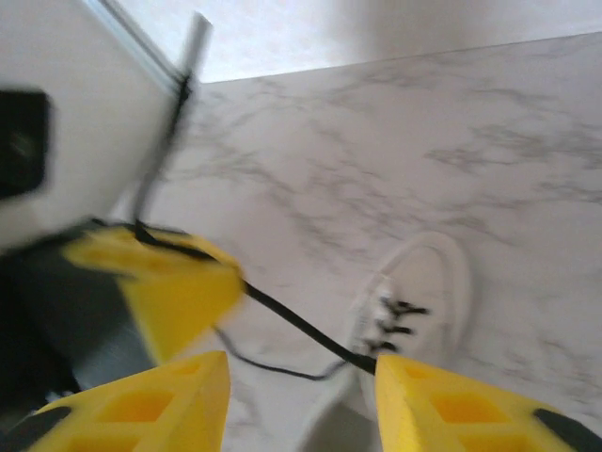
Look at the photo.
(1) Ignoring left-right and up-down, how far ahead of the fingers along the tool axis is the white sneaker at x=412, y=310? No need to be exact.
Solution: Approx. 15 cm
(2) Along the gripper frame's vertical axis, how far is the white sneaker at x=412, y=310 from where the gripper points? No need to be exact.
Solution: Down by 9 cm
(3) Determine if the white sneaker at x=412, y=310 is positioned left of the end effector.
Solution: Nope
